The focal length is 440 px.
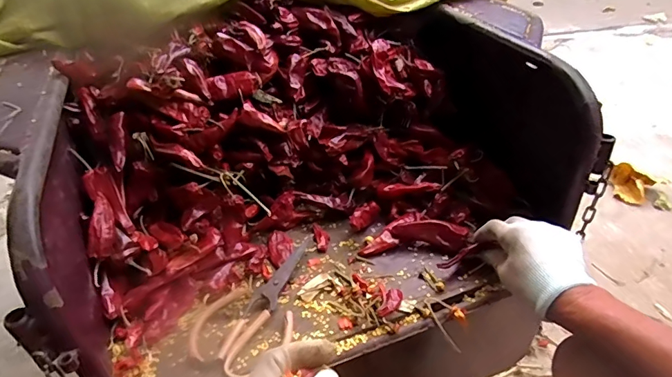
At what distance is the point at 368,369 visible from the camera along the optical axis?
783mm

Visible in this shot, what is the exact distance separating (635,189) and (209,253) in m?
1.144

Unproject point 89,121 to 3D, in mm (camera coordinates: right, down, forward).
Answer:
(-301, -82, 541)

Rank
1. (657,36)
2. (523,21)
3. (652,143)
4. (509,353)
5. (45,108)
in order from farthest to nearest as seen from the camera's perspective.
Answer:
(657,36) → (652,143) → (509,353) → (523,21) → (45,108)

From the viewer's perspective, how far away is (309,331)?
0.482 meters

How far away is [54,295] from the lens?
1.077ft

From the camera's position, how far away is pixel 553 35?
78.30 inches

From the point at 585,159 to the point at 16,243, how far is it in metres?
0.526

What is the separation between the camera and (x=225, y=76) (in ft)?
1.805

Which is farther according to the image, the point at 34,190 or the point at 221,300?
the point at 221,300

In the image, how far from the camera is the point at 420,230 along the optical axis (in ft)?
1.851

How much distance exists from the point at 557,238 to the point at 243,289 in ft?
1.163

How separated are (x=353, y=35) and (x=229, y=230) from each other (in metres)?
0.317

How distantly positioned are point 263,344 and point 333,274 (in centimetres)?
12.1

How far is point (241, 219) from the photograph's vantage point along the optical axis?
0.549 meters

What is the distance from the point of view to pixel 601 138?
0.453m

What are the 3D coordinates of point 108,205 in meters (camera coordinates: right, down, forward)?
(-0.256, 0.019, 0.498)

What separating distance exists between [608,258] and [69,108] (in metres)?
1.119

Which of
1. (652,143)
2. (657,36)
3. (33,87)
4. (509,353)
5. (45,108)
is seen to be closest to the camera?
(45,108)

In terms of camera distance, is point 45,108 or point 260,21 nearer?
point 45,108

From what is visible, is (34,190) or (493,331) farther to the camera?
(493,331)

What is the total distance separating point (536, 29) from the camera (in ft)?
1.775

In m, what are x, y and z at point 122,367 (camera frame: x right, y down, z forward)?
(-0.219, 0.183, 0.452)
